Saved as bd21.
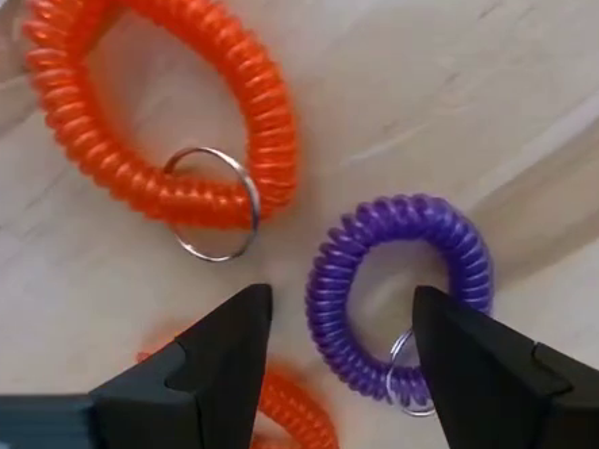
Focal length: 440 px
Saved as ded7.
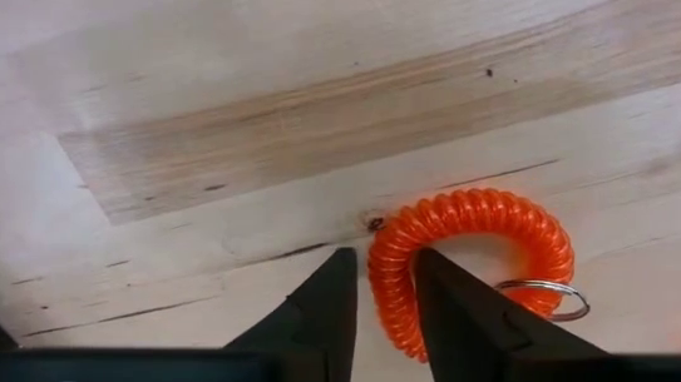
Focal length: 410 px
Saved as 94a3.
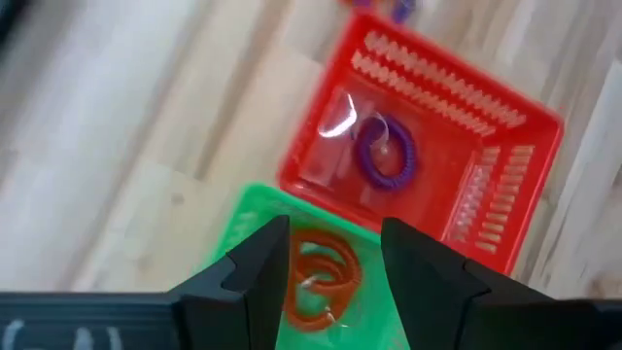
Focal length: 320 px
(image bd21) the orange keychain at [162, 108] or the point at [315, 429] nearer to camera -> The orange keychain at [162, 108]
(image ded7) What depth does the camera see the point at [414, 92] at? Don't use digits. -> Eight centimetres
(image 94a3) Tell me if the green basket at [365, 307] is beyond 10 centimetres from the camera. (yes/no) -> Yes
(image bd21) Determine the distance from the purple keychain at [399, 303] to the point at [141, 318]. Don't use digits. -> Six centimetres
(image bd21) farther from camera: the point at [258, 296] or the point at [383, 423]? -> The point at [383, 423]
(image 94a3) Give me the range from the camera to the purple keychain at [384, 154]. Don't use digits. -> Twenty-three centimetres
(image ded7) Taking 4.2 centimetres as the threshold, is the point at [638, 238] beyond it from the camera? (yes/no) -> Yes
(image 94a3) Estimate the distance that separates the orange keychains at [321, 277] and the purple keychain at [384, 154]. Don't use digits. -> Ten centimetres
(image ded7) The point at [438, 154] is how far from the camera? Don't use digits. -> Nine centimetres
